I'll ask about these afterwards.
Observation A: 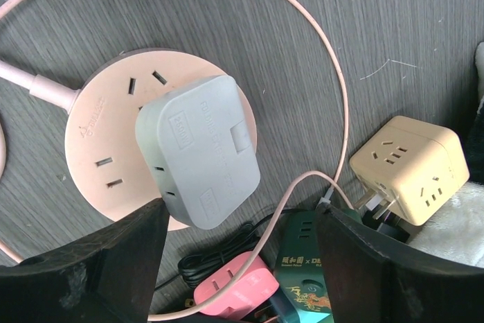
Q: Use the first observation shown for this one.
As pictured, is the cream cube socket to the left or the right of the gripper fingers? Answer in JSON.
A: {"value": "right"}
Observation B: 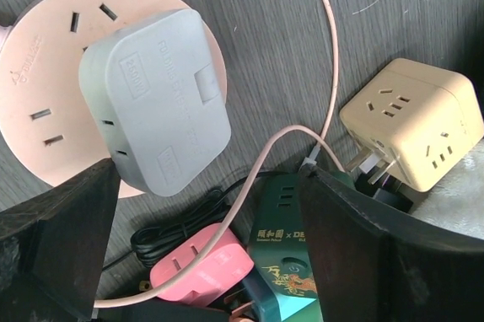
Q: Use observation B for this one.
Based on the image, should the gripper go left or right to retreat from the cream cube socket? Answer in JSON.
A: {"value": "left"}
